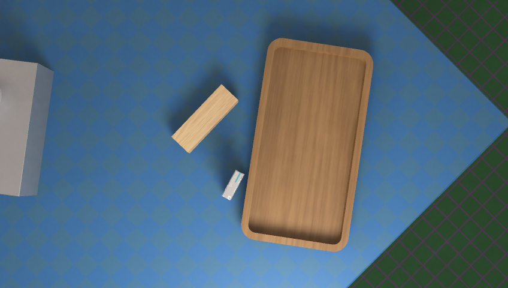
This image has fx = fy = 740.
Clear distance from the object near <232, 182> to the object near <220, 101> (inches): 2.1 inches
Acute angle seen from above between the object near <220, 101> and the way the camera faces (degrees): 40 deg
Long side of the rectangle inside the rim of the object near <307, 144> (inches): 8.5 inches
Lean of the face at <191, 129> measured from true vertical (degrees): 90 deg
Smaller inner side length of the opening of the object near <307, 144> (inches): 4.2 inches
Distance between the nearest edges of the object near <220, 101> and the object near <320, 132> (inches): 1.0 inches
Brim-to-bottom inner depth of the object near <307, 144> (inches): 0.6 inches
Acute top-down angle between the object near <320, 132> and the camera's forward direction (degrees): 6 deg
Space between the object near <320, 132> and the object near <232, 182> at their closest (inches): 0.2 inches
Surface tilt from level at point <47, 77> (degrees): 90 deg
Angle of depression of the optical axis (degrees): 87 deg
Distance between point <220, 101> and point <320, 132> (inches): 4.8 inches
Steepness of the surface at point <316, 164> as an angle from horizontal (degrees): 0 deg
